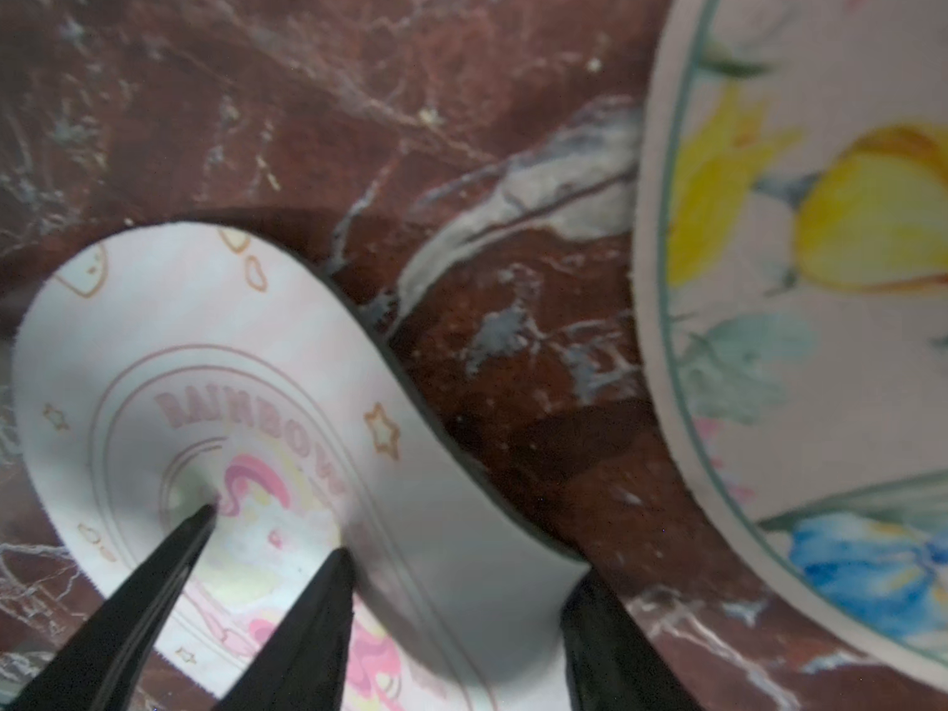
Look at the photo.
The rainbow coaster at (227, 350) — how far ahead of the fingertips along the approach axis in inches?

0.6 inches

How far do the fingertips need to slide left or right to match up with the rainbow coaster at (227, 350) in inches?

Left by 1.9 inches

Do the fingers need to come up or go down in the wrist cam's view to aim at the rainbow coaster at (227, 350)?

Up

